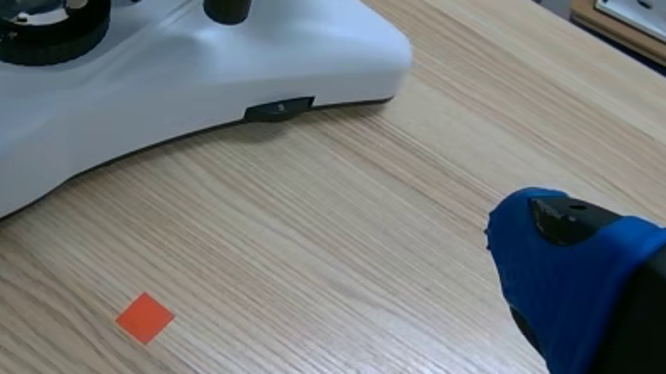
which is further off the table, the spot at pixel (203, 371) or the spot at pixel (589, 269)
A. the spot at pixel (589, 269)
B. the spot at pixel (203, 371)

A

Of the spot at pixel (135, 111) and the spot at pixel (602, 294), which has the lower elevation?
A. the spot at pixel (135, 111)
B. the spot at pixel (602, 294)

A

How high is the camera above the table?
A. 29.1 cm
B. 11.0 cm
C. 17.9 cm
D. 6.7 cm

A

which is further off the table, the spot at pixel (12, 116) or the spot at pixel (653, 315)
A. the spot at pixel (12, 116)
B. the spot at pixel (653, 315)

B

